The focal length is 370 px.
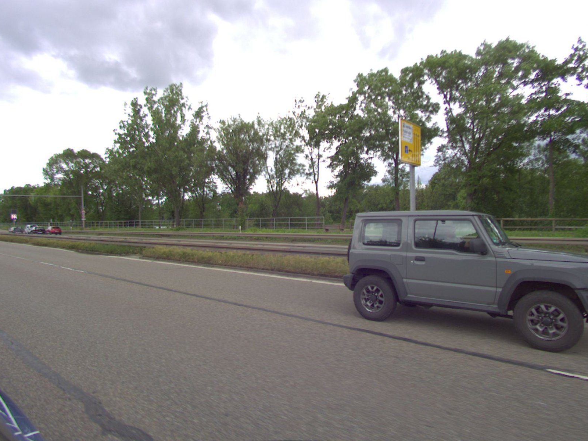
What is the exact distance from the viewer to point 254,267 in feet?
39.9

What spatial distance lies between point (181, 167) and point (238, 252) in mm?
29830

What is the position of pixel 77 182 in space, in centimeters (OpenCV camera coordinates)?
(-3940, -669, 6643)

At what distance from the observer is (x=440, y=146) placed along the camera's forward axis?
3355 centimetres

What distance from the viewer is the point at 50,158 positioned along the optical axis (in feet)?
222

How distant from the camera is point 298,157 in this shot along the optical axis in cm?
4602

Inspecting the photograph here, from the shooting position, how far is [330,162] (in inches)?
1359

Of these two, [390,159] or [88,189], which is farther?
[88,189]

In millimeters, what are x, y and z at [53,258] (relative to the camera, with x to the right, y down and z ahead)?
(-12331, 1893, 18774)

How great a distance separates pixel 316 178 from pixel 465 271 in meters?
32.5

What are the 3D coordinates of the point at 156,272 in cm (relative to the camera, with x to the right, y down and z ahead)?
(-459, 168, 1221)

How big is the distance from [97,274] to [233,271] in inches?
169

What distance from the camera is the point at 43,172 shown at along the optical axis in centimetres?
6479

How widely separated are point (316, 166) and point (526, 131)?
1769 centimetres

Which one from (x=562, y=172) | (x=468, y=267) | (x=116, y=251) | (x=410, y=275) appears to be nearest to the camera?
(x=468, y=267)

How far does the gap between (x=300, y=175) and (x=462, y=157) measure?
18.7 m

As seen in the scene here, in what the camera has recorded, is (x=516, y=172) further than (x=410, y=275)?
Yes

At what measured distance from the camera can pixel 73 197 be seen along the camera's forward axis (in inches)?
2600

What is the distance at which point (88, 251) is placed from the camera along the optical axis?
2185 cm

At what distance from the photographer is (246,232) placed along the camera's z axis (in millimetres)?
35544

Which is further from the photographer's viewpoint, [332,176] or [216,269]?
[332,176]

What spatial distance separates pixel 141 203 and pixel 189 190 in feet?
87.0

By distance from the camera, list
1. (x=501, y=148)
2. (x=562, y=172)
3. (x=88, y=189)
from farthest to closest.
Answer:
(x=88, y=189) → (x=562, y=172) → (x=501, y=148)
